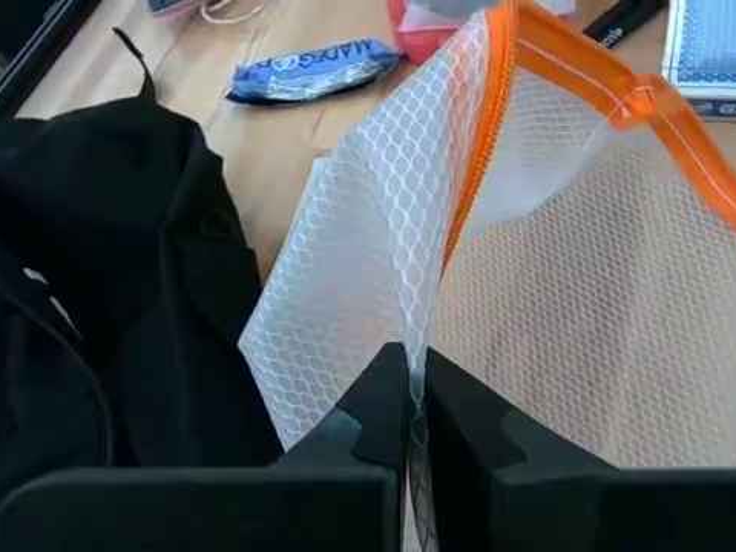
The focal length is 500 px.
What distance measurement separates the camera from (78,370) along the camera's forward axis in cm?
22.6

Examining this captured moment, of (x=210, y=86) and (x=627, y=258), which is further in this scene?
(x=210, y=86)

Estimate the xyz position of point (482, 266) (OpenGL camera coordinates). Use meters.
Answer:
(0.060, 0.005, -0.260)

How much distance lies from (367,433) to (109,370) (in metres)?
0.219

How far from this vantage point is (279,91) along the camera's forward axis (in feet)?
1.175

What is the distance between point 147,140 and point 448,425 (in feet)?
0.867

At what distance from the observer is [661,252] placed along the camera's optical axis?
0.781 feet

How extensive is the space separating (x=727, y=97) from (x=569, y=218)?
96 mm

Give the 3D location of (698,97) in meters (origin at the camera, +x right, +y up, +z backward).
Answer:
(0.169, 0.091, -0.252)

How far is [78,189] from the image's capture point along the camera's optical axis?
0.266 m

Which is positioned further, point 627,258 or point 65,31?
point 65,31

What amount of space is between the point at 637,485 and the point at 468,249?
0.778 feet

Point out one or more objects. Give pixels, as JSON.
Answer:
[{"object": "mesh pouch", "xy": [592, 292]}]

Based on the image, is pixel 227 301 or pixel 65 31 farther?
pixel 65 31

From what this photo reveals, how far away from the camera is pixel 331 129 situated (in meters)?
0.338

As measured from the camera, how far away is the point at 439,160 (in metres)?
0.112

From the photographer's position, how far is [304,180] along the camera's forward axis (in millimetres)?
324

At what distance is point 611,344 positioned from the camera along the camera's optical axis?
22.5cm
